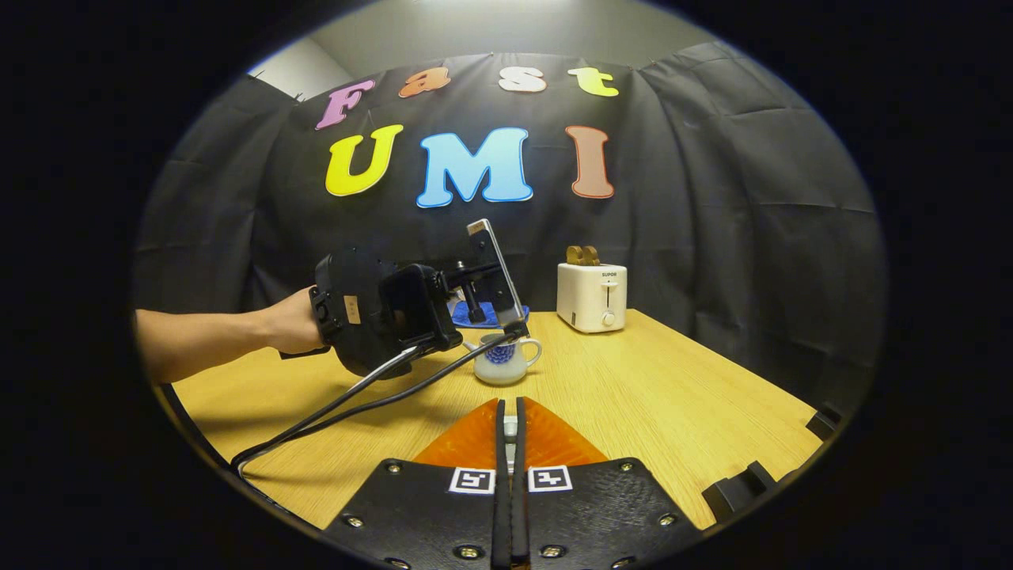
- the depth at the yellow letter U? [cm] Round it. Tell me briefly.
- 65 centimeters from the camera.
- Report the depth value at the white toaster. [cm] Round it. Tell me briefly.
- Depth: 51 centimeters.
